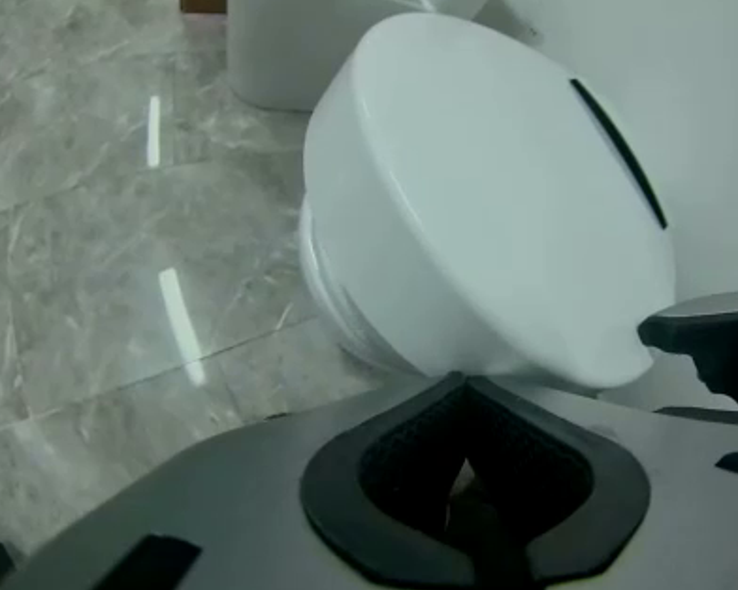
lens-to-pixel (624, 59) distance (mm): 307
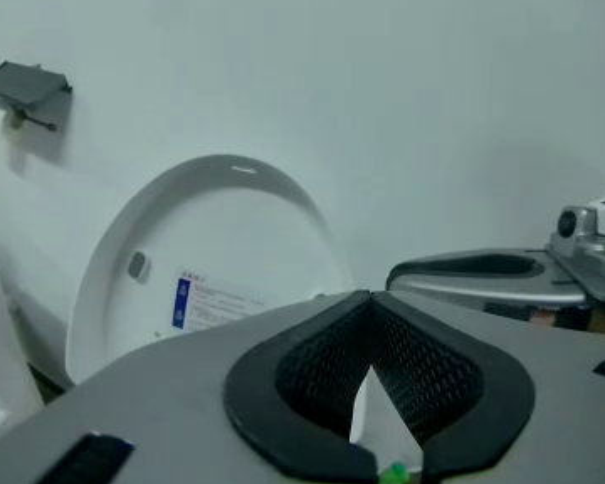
lens-to-pixel (274, 217) distance (mm): 429
